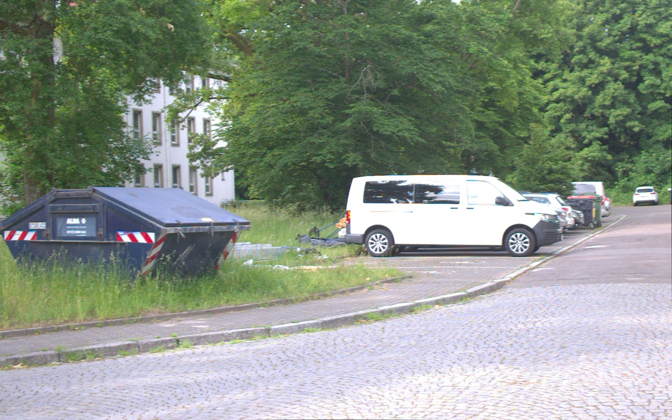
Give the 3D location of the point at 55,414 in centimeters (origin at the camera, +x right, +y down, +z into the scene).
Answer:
(-202, 150, 868)

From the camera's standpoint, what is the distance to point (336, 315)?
1538 centimetres

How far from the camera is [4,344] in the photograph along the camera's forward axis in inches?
532

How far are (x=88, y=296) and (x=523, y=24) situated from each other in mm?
44437

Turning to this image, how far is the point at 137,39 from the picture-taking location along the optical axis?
105 feet

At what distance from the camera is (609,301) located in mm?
16086

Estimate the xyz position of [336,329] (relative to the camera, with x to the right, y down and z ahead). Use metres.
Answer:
(0.04, 1.52, 14.79)

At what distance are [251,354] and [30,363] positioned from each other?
2323 mm

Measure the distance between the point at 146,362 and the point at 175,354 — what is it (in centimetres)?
98

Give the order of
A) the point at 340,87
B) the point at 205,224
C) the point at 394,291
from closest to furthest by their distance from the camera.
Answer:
the point at 205,224
the point at 394,291
the point at 340,87

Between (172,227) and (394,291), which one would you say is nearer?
(172,227)

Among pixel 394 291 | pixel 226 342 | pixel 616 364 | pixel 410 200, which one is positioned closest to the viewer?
pixel 616 364

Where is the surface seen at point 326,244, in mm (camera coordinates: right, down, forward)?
(-200, 991, 30554)

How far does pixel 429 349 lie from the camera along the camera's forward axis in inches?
460

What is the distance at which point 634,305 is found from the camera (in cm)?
1519

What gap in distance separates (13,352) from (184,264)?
402 centimetres

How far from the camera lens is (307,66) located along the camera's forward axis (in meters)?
45.3

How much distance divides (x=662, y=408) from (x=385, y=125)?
35.3 metres

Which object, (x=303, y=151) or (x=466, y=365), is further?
(x=303, y=151)

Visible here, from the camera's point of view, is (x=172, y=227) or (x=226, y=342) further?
(x=172, y=227)

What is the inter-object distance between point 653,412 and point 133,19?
25559 millimetres

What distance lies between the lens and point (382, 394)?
889 cm

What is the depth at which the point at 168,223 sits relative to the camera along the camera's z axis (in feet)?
52.3
